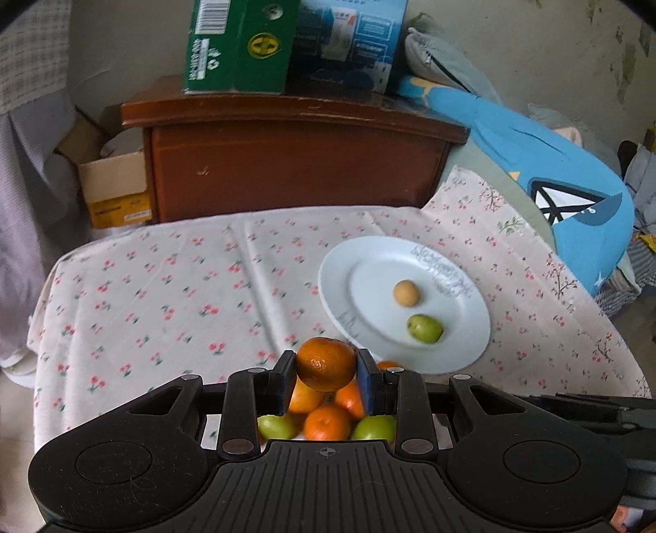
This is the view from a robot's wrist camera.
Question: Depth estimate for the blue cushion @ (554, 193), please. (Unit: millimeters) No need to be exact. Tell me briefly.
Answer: The depth is 310 mm.

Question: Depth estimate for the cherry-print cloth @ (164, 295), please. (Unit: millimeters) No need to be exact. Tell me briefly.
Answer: The depth is 281 mm.

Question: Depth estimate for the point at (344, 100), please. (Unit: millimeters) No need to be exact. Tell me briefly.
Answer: The depth is 338 mm.

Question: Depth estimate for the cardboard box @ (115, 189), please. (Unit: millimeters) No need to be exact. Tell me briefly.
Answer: The depth is 396 mm.

